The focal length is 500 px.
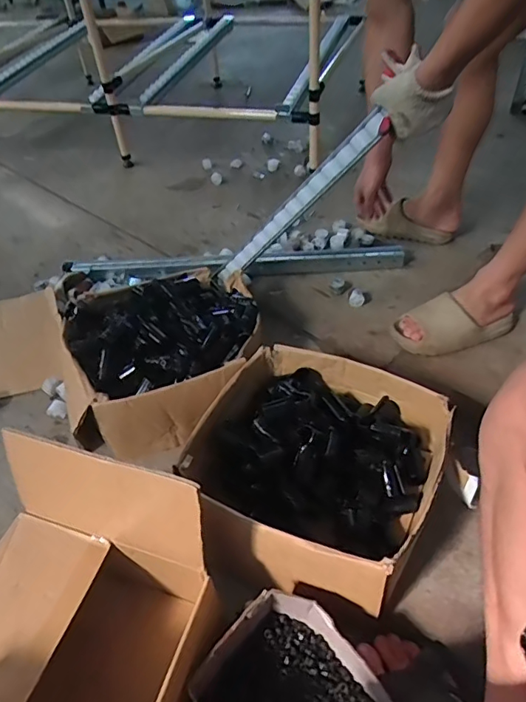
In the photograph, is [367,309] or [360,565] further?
[367,309]

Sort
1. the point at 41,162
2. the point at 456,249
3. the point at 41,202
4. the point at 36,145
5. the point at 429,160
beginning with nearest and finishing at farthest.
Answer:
the point at 429,160 < the point at 456,249 < the point at 41,202 < the point at 41,162 < the point at 36,145

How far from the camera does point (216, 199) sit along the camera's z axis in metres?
1.46

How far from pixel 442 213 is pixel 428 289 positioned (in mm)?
204

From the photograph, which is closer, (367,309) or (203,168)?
(367,309)

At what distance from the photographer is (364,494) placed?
736 millimetres

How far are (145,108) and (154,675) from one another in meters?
1.49

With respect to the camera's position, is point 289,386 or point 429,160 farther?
point 429,160

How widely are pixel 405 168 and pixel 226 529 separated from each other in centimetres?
88.1

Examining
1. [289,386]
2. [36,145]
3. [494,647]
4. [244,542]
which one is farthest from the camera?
[36,145]

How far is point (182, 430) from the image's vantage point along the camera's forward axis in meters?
0.87

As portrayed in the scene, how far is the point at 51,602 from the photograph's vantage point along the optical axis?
1.916 ft

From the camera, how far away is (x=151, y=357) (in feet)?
2.89

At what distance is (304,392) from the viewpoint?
779 mm

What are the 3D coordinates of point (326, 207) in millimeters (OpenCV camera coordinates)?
(166, -378, 1324)

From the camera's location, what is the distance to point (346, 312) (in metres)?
1.09

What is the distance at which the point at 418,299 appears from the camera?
3.649 ft

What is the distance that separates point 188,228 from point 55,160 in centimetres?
69.1

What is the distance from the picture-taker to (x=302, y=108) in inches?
54.80

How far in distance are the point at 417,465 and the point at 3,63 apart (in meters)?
2.41

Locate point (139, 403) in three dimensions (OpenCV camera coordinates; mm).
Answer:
(-199, 84, 809)

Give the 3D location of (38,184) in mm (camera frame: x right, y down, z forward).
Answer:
(-727, -538, 1624)

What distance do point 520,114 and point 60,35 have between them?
1.86 m
